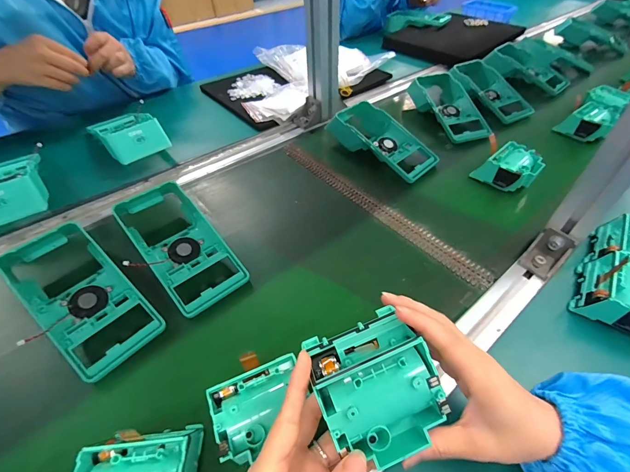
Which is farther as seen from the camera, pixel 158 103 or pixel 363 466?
pixel 158 103

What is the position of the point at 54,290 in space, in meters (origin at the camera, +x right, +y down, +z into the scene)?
(-0.294, 0.063, 0.386)

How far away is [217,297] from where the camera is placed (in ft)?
1.197

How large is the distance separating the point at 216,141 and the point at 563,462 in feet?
2.839

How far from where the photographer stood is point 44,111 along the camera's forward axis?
68.0cm

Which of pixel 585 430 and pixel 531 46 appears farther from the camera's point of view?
pixel 531 46

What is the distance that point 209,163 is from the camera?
544 millimetres

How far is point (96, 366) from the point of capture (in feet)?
1.021

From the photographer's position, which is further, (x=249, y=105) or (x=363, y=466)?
(x=249, y=105)

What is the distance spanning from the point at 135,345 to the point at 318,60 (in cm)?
49.8

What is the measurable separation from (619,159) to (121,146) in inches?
23.87

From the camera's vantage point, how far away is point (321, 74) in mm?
574

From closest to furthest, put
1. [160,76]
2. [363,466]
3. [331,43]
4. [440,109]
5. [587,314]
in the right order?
[363,466]
[587,314]
[331,43]
[440,109]
[160,76]

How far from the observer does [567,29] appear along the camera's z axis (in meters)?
0.915

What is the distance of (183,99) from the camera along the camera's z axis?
0.790 meters

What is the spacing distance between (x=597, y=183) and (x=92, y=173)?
656 mm

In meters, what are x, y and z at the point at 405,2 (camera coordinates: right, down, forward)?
(0.290, -0.740, 1.042)

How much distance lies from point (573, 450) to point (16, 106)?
0.942 m

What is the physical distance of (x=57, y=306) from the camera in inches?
13.59

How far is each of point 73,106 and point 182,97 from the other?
21.0 centimetres

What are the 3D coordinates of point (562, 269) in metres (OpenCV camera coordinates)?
(0.294, 0.040, 0.373)

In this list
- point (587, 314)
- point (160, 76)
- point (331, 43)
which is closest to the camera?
point (587, 314)

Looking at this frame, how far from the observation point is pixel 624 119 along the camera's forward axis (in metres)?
0.283
